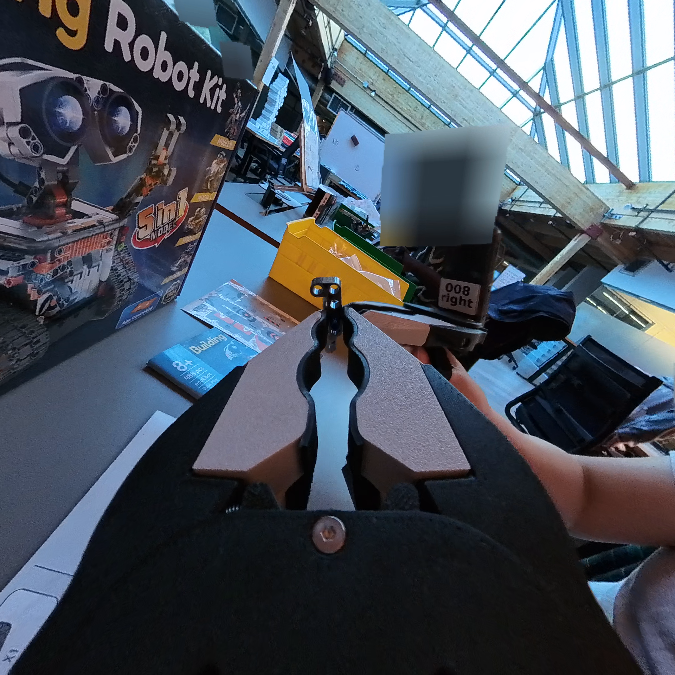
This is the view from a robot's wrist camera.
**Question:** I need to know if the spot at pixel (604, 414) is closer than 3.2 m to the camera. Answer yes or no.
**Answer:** Yes

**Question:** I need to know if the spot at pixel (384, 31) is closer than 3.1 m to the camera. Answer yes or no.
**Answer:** No

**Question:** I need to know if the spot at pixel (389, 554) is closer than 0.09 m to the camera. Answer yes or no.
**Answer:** Yes

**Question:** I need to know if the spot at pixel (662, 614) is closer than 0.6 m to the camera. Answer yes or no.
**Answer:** Yes

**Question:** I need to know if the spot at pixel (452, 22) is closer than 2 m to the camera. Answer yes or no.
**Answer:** No

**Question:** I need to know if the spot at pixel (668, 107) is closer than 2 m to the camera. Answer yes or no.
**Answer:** No

